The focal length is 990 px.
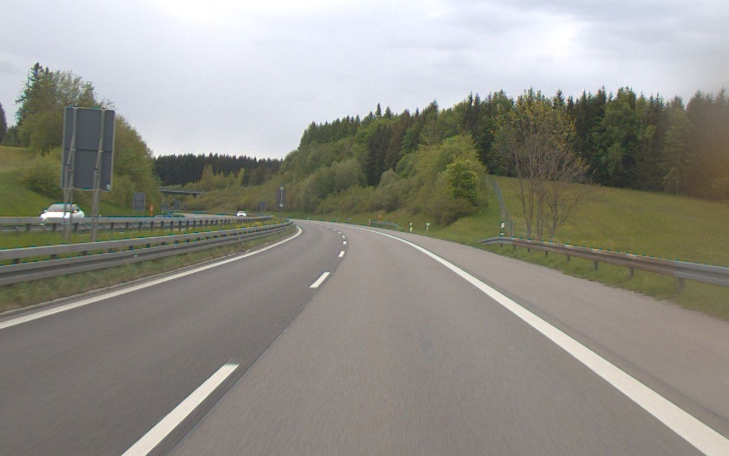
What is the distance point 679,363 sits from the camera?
34.5 ft

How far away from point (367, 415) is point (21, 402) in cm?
299

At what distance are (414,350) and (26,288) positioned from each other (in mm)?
8483

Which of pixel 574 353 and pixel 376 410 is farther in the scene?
pixel 574 353

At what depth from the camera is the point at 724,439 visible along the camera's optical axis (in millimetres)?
6835

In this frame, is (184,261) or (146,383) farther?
(184,261)

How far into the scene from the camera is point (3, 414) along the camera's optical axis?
798cm

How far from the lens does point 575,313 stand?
16176 mm

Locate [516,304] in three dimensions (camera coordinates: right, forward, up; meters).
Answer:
(2.75, 17.73, -1.32)

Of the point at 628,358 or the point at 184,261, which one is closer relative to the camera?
the point at 628,358

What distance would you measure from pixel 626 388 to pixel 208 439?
398 centimetres

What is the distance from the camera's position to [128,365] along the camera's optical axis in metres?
10.5

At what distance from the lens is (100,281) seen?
68.9ft

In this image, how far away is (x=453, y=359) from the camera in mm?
10845

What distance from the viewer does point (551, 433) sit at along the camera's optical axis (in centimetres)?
714

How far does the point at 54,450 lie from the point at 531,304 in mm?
12078

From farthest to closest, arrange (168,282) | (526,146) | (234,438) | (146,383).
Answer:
(526,146) > (168,282) > (146,383) > (234,438)

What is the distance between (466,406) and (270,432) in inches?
71.3

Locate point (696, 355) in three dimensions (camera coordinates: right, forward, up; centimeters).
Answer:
(381, 1117, -139)

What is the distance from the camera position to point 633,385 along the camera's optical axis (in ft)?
29.8

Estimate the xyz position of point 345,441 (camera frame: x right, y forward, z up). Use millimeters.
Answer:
(-128, 6844, -1402)

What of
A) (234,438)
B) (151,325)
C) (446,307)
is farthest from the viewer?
(446,307)

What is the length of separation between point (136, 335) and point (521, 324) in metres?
5.45
